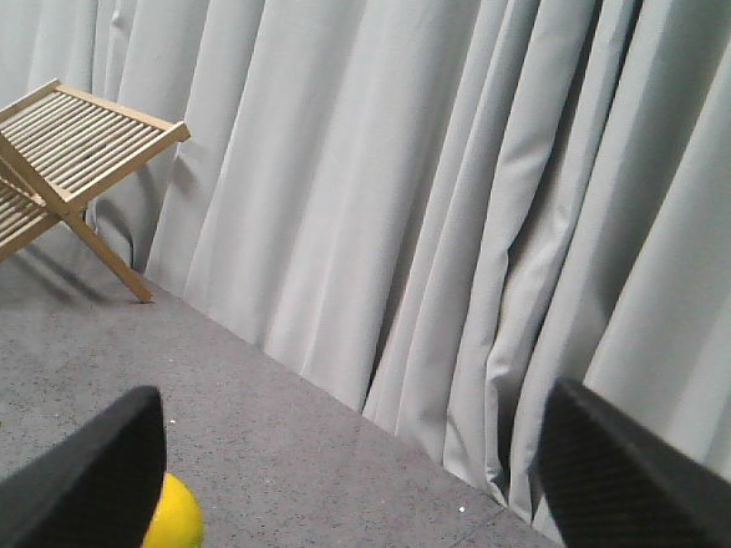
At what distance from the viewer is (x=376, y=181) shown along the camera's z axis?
0.723m

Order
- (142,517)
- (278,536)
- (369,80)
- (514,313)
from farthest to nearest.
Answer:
1. (369,80)
2. (514,313)
3. (278,536)
4. (142,517)

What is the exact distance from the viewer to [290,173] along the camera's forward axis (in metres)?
0.833

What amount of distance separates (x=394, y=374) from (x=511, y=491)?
178mm

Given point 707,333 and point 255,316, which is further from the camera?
point 255,316

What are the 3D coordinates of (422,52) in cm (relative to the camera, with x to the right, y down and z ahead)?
(6.5, -25.0, 68.7)

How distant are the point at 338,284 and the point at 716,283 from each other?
0.412m

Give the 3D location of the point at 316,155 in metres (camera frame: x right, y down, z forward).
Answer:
(-0.067, -0.164, 0.835)

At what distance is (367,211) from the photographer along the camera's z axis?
28.82 inches

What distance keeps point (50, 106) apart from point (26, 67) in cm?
23.9

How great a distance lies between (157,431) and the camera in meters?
0.098

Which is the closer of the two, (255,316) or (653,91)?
(653,91)

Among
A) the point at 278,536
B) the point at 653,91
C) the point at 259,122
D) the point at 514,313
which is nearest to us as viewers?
the point at 278,536

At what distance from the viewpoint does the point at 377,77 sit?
28.35 inches

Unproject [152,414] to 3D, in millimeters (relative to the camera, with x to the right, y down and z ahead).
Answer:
(-35, 23, 101)

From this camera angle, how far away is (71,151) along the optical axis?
901mm

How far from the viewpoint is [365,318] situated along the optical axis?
29.41 inches

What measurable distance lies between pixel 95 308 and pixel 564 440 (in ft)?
2.812

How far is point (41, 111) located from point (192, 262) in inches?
15.52

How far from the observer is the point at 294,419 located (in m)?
0.697

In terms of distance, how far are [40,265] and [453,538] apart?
74.7 cm

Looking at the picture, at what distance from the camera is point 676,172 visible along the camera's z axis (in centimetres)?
52.6

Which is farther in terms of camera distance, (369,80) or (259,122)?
(259,122)
